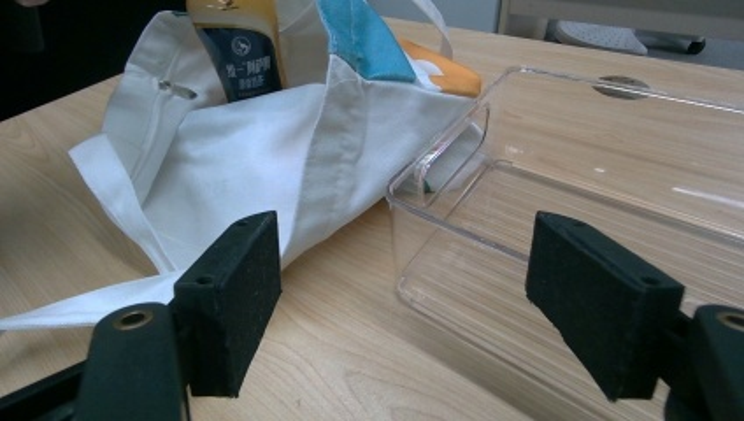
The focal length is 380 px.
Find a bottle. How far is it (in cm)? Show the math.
Position in the image: (236, 25)
Endpoints: (207, 51), (277, 43)
Size in the image = √((277 − 207)² + (51 − 43)²) = 70 px
Physical size ≈ 4.9 cm
Distance = focal length × physical size ÷ size in the image = 380 × 4.9 ÷ 70 = 26.6 cm
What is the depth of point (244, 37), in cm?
26.1
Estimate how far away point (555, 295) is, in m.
0.090
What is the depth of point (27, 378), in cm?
20.6
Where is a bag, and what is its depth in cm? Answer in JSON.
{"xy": [195, 162], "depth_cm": 29.3}
